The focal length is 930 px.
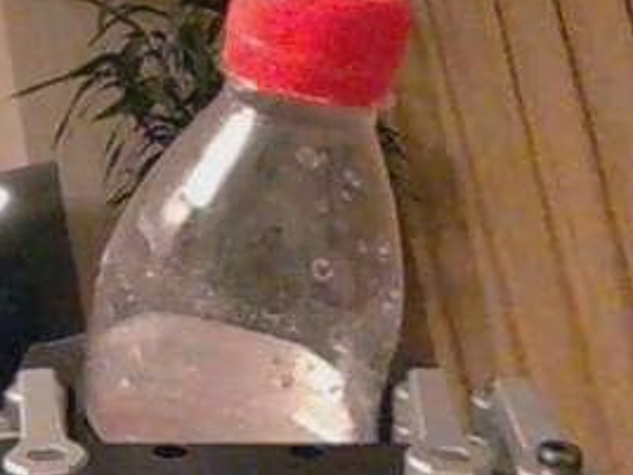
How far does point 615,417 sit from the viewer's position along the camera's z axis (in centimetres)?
244.8

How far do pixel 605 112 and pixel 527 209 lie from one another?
1.063ft

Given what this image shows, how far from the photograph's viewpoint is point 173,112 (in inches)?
86.10

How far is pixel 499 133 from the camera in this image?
8.373ft

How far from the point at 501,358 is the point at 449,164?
0.54 metres

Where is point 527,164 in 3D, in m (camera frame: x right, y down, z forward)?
(0.541, -0.197, 2.512)

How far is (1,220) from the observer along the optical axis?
2.45m

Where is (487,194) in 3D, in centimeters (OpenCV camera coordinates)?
(45.2, -12.1, 259.3)

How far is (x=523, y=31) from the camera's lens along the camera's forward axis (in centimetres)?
247.2

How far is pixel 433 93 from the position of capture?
2.68 metres

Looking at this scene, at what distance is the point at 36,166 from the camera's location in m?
2.51

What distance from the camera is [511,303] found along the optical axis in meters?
2.59

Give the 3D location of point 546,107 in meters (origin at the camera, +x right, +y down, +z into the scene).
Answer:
(0.580, -0.338, 2.457)

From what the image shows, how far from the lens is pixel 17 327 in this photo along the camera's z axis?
7.904ft
